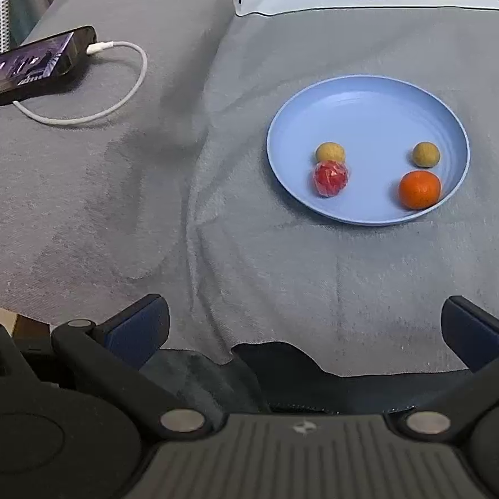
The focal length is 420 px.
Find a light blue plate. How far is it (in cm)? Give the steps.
Location: (365, 104)
Edges: (266, 143), (469, 159)
Size in pixels = √((469 - 266)² + (159 - 143)²) = 204 px
Actual size ≈ 19.9 cm
Distance from the camera = focal length · actual size / size in pixels = 420 · 19.9 / 204 = 41.0 cm
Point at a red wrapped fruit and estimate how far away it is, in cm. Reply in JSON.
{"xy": [332, 178], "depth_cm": 37.5}
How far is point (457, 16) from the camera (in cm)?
57.7
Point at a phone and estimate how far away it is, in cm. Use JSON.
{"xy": [19, 73], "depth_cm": 27.1}
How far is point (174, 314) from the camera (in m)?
0.290
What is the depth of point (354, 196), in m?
0.386
